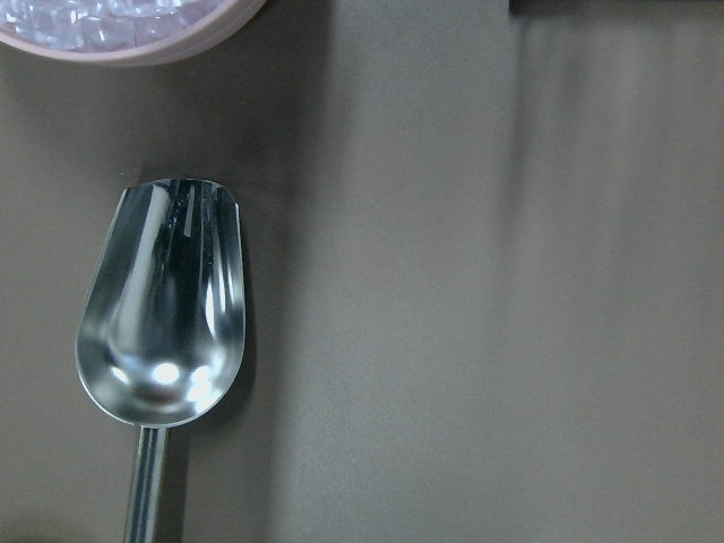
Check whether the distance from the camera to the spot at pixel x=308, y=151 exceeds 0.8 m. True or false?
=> False
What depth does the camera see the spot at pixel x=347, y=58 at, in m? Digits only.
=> 0.322
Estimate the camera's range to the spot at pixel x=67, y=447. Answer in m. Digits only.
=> 0.349
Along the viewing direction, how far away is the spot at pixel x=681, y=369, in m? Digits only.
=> 0.334
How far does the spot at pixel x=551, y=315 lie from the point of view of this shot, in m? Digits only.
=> 0.333
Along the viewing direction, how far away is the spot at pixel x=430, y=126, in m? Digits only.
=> 0.325
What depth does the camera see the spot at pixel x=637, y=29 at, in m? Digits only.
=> 0.316
